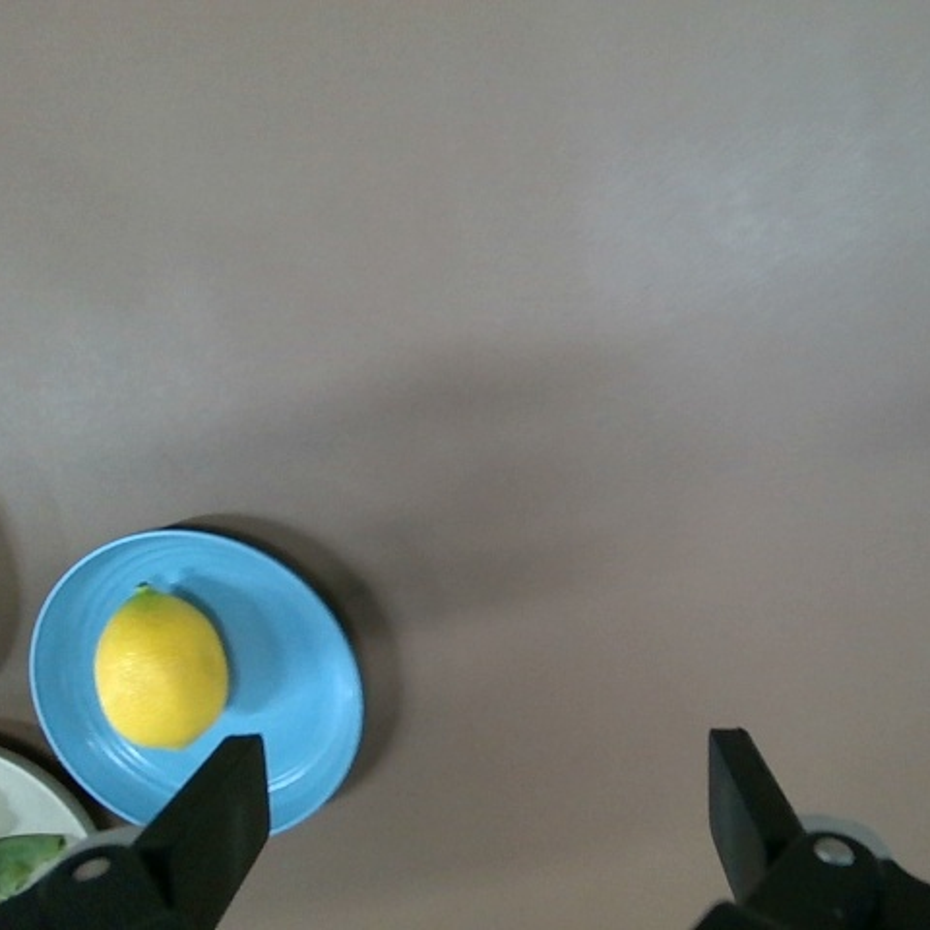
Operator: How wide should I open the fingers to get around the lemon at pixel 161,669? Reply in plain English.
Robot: The width of the lemon at pixel 161,669 is 7.6 centimeters.
